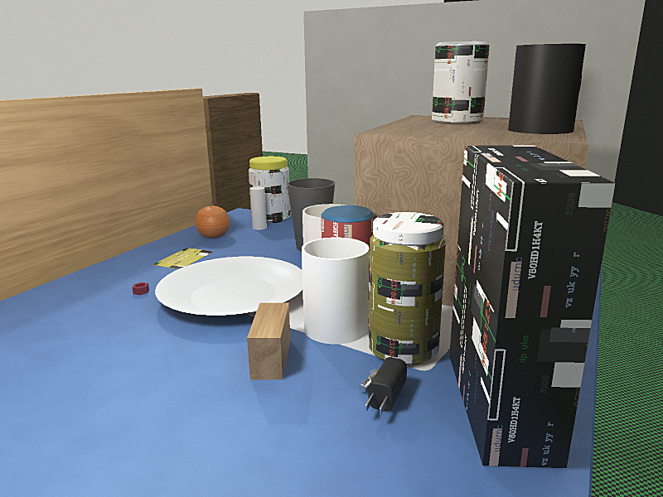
Quick one: the charger at pixel (x=387, y=384) or the can at pixel (x=460, y=82), which is farther out from the camera? Answer in JSON.
Answer: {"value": "can"}
i need the depth for the spot at (x=257, y=287)
Give it in centimetres. Answer in JSON.
Answer: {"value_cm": 72.2}
What's the front-to-back distance from the box at pixel (x=525, y=298) to the block at pixel (x=268, y=341), relative to the camera? Give it in centimetres. Answer in JSON.
Answer: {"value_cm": 14.8}
Which is nearer in depth, the spot at (x=442, y=347) or the spot at (x=486, y=246)? Answer in JSON.
Answer: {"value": "spot at (x=486, y=246)"}
